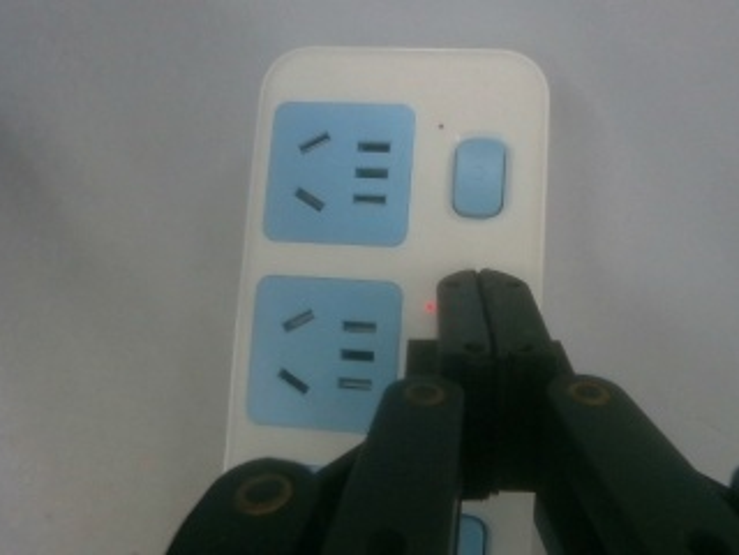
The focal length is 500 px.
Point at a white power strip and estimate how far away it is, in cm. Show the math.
Pixel: (398, 172)
Opposite edges: (246, 249), (541, 273)
Size in the image = √((541 − 246)² + (273 − 249)²) = 296 px
True size ≈ 6.8 cm
Depth = focal length × true size / size in the image = 500 × 6.8 / 296 = 11.5 cm
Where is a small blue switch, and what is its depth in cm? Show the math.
Pixel: (479, 153)
Opposite edges: (479, 139), (479, 218)
Size in the image = 218 − 139 = 79 px
True size ≈ 1.8 cm
Depth = focal length × true size / size in the image = 500 × 1.8 / 79 = 11.4 cm
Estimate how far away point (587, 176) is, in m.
0.141
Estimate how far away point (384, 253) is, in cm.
11.4
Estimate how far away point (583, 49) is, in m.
0.145
